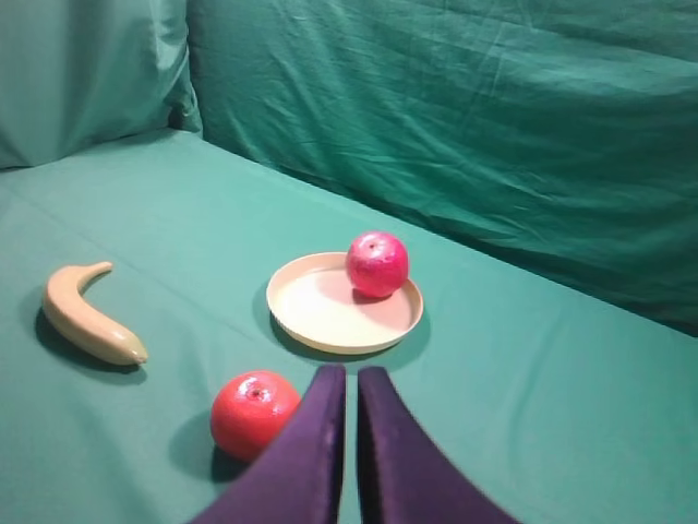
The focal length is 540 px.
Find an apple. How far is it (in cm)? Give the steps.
Location: (377, 264)
Edges: (377, 231), (377, 300)
Size in pixels = 300 − 231 = 69 px
Real size ≈ 8.6 cm
Distance = focal length × real size / size in pixels = 540 × 8.6 / 69 = 67.3 cm
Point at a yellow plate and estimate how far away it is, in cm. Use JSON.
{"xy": [326, 317], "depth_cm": 64.7}
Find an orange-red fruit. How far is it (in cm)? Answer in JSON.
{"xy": [253, 412], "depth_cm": 42.8}
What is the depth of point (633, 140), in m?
0.67
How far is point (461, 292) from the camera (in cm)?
71.9
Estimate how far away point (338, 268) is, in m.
0.74
